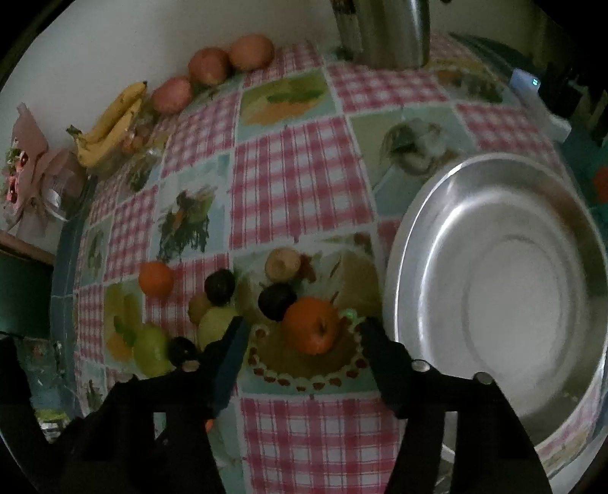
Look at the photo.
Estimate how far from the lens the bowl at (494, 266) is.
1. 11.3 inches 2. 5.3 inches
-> 2
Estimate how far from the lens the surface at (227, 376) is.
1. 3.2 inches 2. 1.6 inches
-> 1
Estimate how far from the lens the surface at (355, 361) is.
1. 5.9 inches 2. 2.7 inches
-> 1
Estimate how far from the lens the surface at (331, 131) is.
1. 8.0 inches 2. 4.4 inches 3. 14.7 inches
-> 1
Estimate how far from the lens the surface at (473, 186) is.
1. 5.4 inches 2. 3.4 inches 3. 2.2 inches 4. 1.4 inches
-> 1
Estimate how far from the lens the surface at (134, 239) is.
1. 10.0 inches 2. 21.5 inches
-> 1
